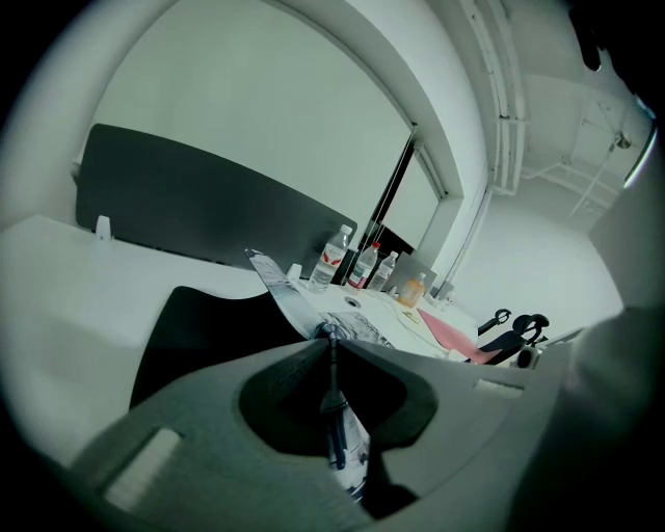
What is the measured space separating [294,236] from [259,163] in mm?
292

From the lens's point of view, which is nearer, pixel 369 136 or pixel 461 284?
pixel 369 136

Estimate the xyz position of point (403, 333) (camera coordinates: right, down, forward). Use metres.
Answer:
(0.253, 0.248, 0.497)

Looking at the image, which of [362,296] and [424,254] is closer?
[362,296]

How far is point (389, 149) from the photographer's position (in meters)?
0.692

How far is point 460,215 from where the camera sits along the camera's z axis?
127.7cm

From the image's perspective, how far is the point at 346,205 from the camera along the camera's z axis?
2.345 ft

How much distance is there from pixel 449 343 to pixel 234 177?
3.228 ft

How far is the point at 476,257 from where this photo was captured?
188.9cm

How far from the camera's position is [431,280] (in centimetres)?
122.6

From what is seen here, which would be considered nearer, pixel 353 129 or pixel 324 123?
pixel 324 123

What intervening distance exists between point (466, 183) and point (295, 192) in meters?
1.618

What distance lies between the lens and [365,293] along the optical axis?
0.710 metres

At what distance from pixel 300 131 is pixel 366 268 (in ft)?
1.856

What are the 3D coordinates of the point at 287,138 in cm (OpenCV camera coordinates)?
(-15.4, -43.3, 45.2)

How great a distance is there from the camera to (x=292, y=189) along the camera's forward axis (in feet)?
1.220

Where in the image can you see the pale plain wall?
(270, 113)

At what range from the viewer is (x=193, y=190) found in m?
0.255
